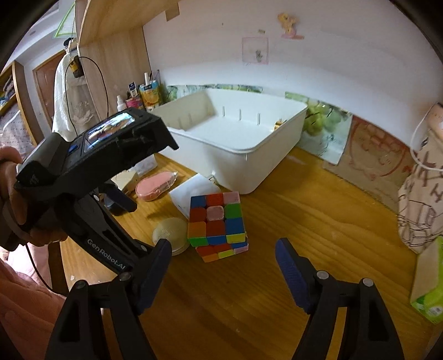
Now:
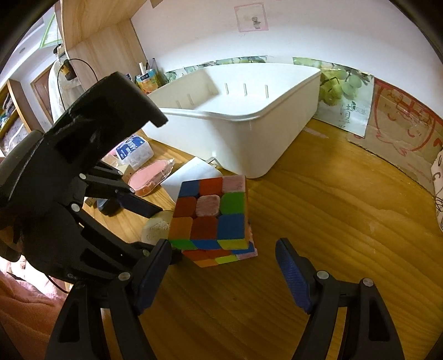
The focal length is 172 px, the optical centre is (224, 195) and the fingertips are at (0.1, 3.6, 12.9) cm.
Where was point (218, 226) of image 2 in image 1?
[225, 226]
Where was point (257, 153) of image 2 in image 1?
[248, 175]
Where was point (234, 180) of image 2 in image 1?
[231, 195]
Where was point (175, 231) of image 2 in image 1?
[192, 231]
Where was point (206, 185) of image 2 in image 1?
[211, 198]
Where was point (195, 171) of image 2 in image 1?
[198, 184]
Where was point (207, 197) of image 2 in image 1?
[214, 207]
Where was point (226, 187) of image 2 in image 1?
[226, 200]
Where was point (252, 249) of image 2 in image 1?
[246, 243]
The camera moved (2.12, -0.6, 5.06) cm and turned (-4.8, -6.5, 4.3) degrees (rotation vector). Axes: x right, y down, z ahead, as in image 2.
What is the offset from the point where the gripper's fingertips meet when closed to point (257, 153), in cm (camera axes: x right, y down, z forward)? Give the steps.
Match in image 1: (248, 175)
Lens distortion: too large to triangulate
Estimated depth ≈ 16.2 cm
Right of the camera ≈ 3.3 cm
Down from the camera ≈ -4.1 cm
From the fingertips = (right, down, depth) - fingertips = (3.3, -4.1, 16.2) - (0.1, 3.6, 12.9) = (3.2, -7.7, 3.3) cm
Would the fingertips close on that exact spot? no
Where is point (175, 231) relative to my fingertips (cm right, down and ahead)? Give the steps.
Match in image 1: (192, 231)
Lens distortion: small
Corrected for the turn = (192, 231) rotated by (4.8, 6.5, -4.3) degrees = (214, 217)
Shift in x = 214 - 175 = 39 px
Pixels from centre = 214 - 224 = -10 px
Depth = (focal length × move right - pixels from centre × move ahead) / shift = (172 × 2.12 - (-10) × 5.06) / 39 = (364.64 - (-50.6)) / 39 = 415.24 / 39 = 10.6 cm
Right of the camera ≈ -3.2 cm
Down from the camera ≈ 2.4 cm
From the fingertips = (right, down, depth) - fingertips = (-3.2, 2.4, 10.6) - (0.1, 3.6, 12.9) = (-3.3, -1.2, -2.3) cm
Would the fingertips close on that exact spot? no
